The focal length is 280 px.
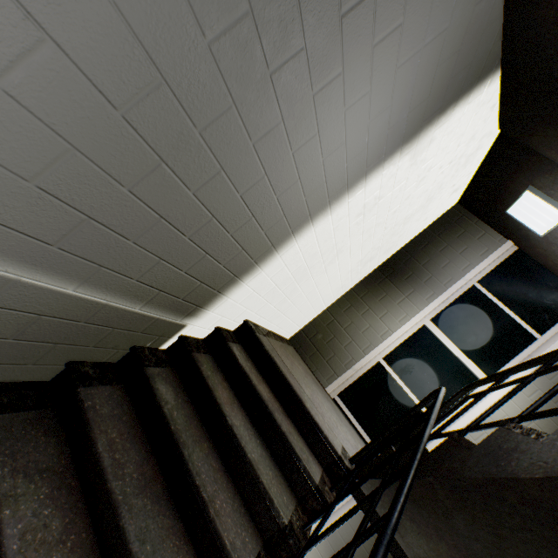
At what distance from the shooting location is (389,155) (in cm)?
198

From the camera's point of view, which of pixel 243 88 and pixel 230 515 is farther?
pixel 230 515

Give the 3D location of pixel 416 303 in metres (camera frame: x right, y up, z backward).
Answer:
(1.98, -0.36, -4.02)

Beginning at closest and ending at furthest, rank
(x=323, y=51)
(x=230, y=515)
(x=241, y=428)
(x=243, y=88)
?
(x=243, y=88) < (x=323, y=51) < (x=230, y=515) < (x=241, y=428)

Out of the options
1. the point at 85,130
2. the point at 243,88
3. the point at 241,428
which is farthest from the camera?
the point at 241,428

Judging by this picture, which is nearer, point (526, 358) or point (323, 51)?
point (323, 51)

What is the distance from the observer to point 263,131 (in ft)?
3.89

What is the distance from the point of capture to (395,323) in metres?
4.01

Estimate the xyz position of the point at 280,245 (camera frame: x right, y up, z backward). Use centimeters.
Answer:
(1, 24, -200)

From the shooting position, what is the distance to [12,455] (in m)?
1.19

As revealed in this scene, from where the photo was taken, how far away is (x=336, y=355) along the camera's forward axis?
4.07 meters

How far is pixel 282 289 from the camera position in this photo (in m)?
2.66

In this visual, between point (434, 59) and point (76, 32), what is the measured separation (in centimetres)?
168

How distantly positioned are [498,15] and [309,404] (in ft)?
9.32

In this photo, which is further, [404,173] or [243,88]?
[404,173]

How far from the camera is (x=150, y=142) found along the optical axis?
943 millimetres

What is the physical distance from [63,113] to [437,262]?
14.6 feet

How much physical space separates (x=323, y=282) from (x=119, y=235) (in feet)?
8.01

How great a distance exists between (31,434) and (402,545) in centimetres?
224

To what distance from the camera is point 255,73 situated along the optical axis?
3.22 feet

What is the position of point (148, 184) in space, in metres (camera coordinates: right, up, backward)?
(-0.49, 0.36, -1.05)

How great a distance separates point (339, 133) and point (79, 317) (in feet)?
5.29

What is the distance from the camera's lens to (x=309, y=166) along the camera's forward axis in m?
1.54
